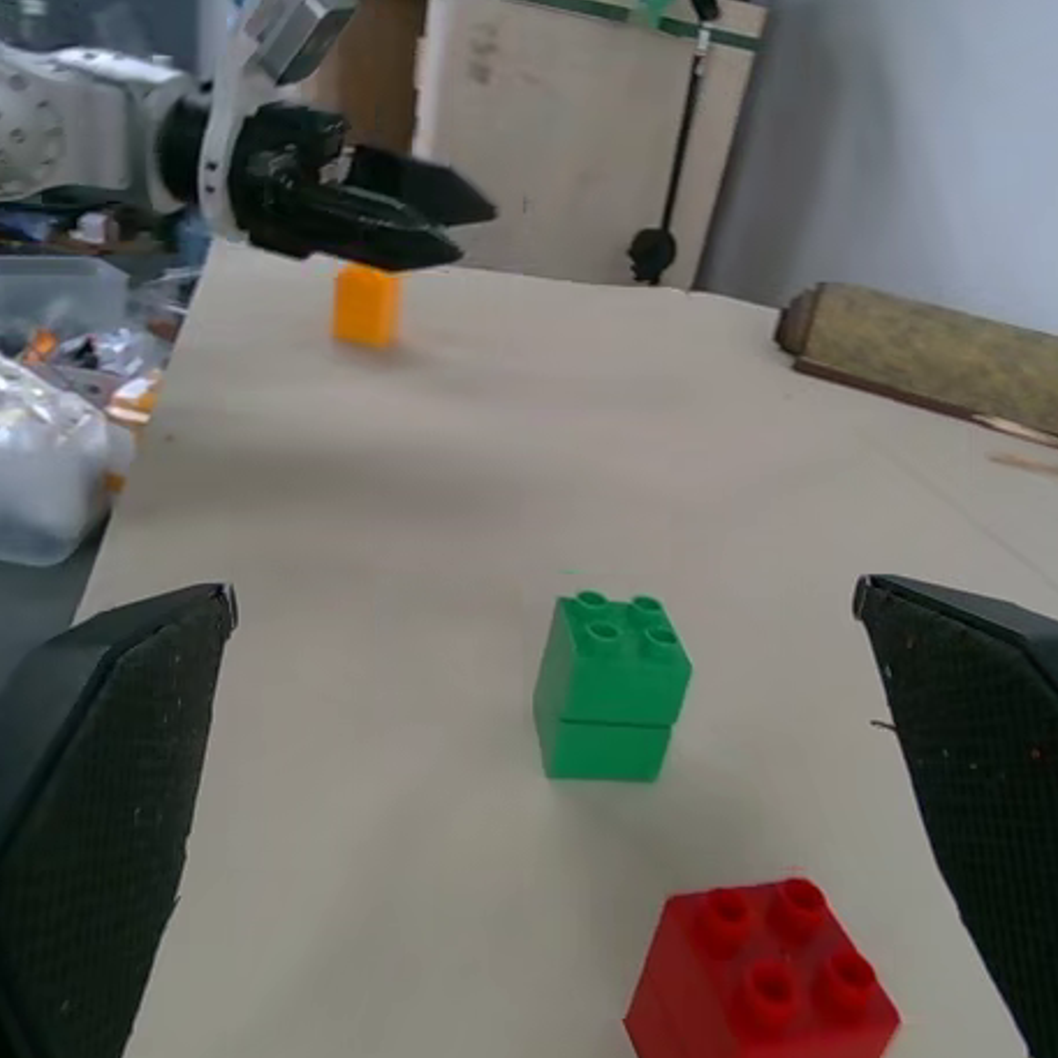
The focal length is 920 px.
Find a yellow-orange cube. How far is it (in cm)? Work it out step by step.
Pixel: (366, 304)
Endpoints: (331, 306), (398, 309)
Apparent span = sqrt((398 - 331)^2 + (309 - 306)^2) = 67 px
Actual span: about 3.9 cm
Depth = focal length * actual span / apparent span = 920 * 3.9 / 67 = 53.6 cm
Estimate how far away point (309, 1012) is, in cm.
17.1
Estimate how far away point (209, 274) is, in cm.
60.6
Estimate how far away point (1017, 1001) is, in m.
0.074
